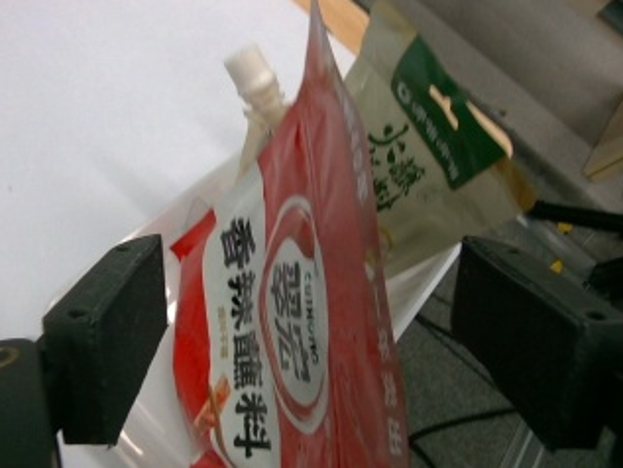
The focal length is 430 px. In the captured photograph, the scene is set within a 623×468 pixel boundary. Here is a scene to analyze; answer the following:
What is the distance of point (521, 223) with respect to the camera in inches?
50.77

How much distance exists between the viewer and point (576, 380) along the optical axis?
7.1cm

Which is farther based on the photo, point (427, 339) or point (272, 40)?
point (427, 339)

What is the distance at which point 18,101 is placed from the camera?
304 millimetres

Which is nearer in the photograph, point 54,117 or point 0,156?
point 0,156

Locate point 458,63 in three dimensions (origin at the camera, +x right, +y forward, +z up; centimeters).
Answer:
(48.8, 147.1, 56.9)

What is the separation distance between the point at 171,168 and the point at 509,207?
0.775 ft

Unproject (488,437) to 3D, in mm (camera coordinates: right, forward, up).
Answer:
(409, 1031, -474)

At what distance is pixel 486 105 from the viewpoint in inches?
56.43

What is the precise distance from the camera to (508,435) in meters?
1.050

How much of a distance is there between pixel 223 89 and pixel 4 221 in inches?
7.96

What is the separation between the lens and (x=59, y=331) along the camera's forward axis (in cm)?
6.3

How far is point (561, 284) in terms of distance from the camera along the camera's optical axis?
8.1 centimetres

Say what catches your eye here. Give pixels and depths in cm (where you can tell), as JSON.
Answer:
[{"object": "green-labelled packet", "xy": [425, 146], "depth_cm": 25.1}, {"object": "red seasoning pouch", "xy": [289, 323]}, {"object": "white-capped spout pouch", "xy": [254, 81], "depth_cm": 18.3}]

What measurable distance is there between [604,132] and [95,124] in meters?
1.710

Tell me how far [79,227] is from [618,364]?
0.990ft

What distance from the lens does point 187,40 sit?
378 millimetres

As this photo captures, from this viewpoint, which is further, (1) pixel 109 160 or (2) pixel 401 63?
(1) pixel 109 160
